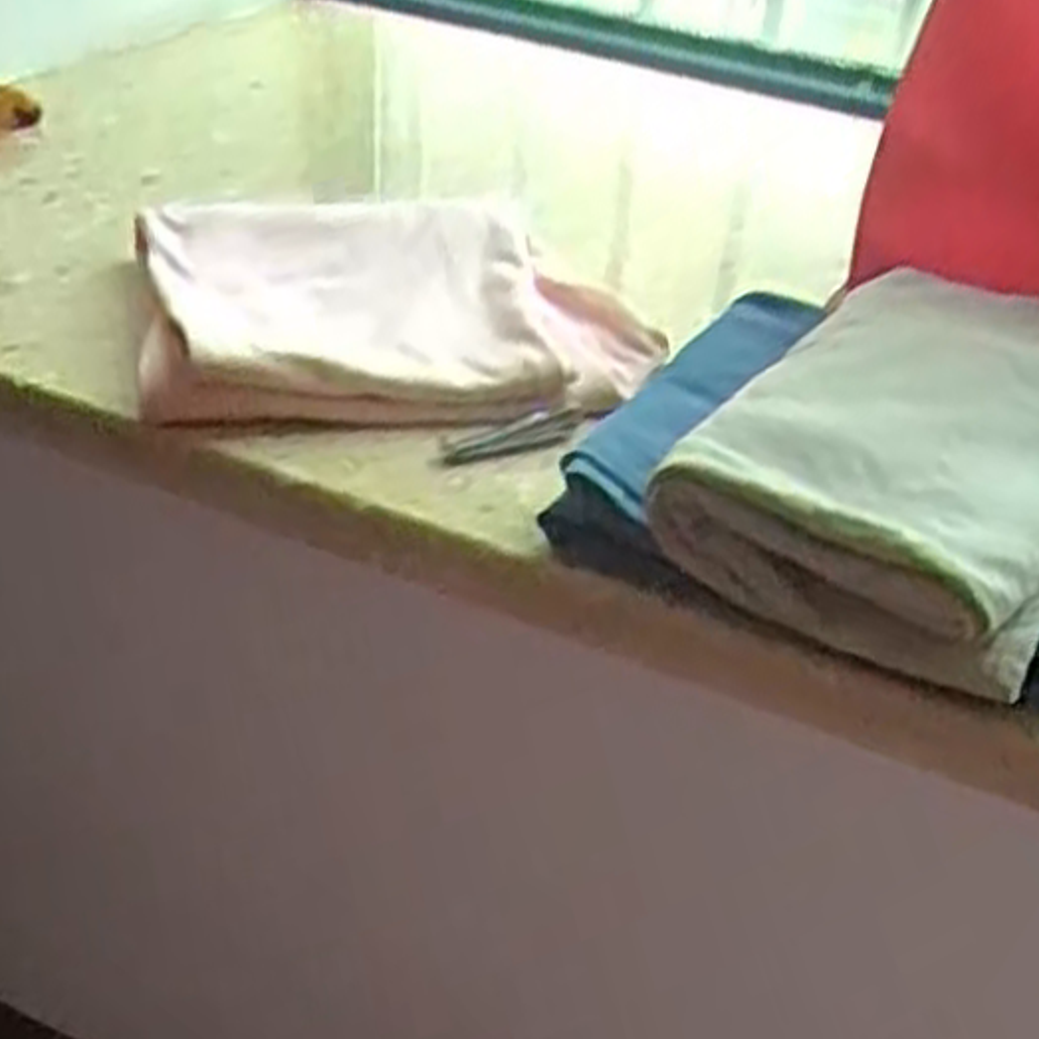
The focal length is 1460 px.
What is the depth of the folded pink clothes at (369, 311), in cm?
77.2
